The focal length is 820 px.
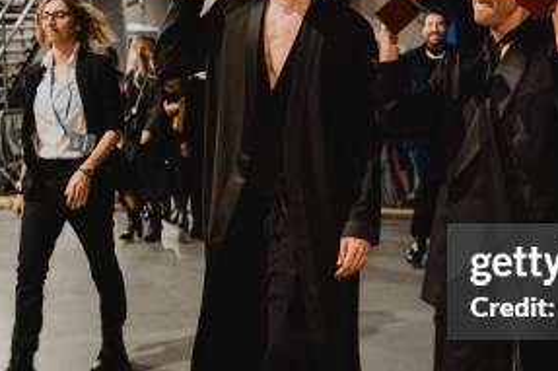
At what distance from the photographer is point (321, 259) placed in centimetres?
229

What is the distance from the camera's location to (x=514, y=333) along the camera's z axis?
86.6 inches

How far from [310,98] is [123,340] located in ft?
8.61

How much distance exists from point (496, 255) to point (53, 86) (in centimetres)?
245

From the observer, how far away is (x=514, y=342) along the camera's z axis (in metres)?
2.24

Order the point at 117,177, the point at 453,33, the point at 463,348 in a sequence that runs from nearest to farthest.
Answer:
1. the point at 463,348
2. the point at 117,177
3. the point at 453,33

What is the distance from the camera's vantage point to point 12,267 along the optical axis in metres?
6.71

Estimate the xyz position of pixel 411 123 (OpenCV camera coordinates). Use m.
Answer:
(0.38, -0.18, 2.30)

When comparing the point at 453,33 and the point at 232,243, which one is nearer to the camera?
the point at 232,243

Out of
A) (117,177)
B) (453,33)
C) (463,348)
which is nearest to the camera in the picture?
(463,348)

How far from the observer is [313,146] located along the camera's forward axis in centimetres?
229

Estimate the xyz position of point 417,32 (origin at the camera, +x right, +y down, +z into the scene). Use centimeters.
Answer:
(342, -380, 1995)

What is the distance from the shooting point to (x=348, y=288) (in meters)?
2.37

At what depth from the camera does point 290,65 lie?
2345 mm

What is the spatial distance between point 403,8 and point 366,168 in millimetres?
543

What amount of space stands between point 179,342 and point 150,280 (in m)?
1.60

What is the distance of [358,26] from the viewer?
2.40m

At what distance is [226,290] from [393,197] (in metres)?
8.21

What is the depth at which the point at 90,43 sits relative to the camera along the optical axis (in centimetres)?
405

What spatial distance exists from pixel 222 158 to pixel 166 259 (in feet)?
15.3

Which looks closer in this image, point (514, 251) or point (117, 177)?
point (514, 251)

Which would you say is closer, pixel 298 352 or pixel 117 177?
pixel 298 352

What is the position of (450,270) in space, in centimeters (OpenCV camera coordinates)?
(46, 23, 218)
